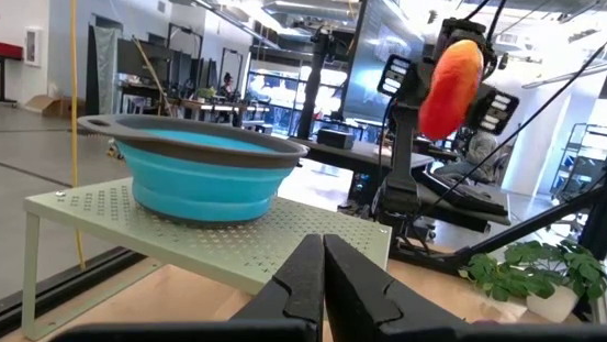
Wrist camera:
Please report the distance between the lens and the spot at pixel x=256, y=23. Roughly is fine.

201 inches.

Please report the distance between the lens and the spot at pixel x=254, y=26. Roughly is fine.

201 inches.

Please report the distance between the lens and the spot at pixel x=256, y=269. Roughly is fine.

10 inches.

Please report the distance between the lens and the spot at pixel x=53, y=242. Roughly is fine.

84 inches.

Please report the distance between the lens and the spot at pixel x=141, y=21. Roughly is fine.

198 inches.

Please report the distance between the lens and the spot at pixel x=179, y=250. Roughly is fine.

11 inches.

